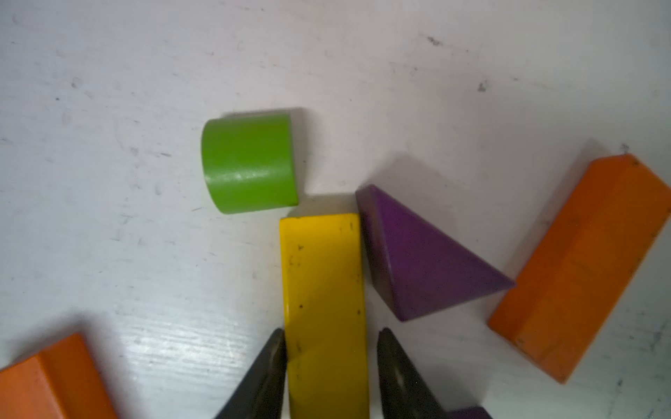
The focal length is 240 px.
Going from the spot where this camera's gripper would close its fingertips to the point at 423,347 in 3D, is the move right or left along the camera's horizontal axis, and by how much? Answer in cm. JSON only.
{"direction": "right", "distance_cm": 3.9}

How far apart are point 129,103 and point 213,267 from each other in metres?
0.069

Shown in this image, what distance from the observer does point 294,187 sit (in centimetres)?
8.5

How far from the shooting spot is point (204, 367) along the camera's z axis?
95 mm

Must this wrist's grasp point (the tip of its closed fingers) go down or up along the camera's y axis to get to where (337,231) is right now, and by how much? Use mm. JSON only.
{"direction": "up", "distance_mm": 43}

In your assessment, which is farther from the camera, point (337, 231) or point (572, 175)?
point (572, 175)

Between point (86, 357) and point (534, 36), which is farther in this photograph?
point (534, 36)

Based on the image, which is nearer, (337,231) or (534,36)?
(337,231)

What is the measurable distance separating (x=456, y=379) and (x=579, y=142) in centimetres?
11.8

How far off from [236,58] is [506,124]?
122mm

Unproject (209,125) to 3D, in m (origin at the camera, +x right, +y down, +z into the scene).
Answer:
(-0.044, -0.028, 0.084)

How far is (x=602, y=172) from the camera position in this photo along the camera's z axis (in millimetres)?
103

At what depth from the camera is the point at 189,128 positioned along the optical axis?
9.4 centimetres

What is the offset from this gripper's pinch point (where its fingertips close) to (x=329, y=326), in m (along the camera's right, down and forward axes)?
(-0.002, -0.010, -0.009)

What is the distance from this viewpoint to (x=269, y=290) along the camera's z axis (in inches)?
3.85

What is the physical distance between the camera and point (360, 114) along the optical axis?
0.101 meters

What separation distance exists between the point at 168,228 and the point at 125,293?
1.11 inches

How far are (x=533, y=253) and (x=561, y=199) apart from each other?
2.8 centimetres

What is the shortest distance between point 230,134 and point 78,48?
7.2 cm

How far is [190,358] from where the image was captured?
0.310ft

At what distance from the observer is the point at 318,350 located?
3.36 inches

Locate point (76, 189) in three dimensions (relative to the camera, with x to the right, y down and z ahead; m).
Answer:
(-0.099, -0.007, 0.090)

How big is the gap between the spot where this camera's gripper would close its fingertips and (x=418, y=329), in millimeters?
38

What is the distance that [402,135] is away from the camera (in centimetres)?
10.3

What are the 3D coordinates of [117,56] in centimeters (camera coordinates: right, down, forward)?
(-8.5, -5.6, 9.2)
